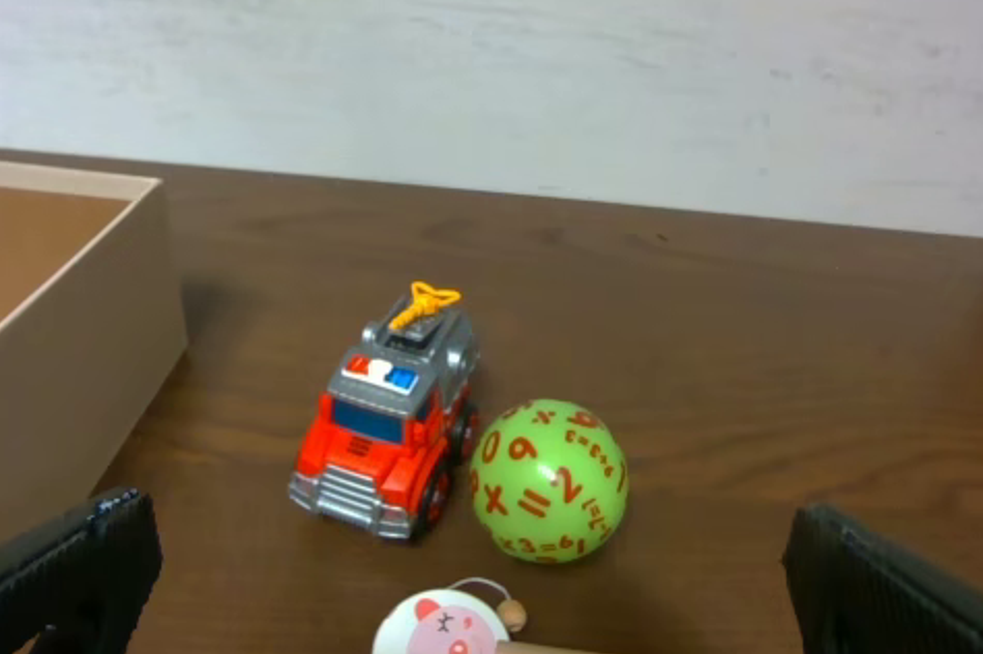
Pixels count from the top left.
Which way is the green ball from the gripper, left or right? right
Does the end effector have to travel left to line up with the box at (1,336)? (yes/no) yes
How far forward along the tool axis does the box at (1,336) sit relative to the gripper's fingertips, in cm? A rough figure will do. Number only. 12
